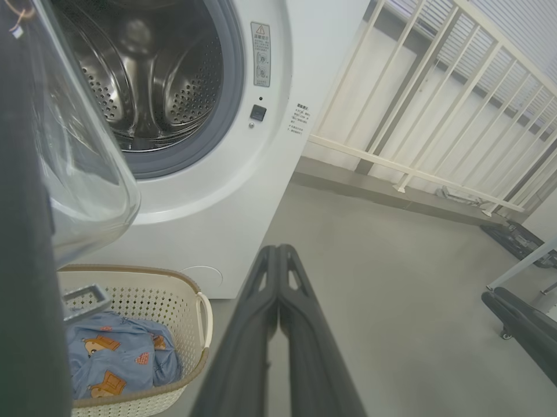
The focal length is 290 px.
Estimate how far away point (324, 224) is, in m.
1.180
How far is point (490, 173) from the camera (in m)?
1.909
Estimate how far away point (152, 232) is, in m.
0.481
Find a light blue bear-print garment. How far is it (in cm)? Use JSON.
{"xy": [125, 362], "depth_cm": 42.1}
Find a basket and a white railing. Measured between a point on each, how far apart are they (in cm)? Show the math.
Basket: at (155, 294), depth ≈ 52.4 cm
White railing: at (509, 129), depth ≈ 171.1 cm
Difference across the image ≈ 172.3 cm
Depth difference = 171.1 − 52.4 = 118.7 cm
Straight-line distance = √(difference across the image² + depth difference²) = √(172.3² + 118.7²) = 209.2 cm
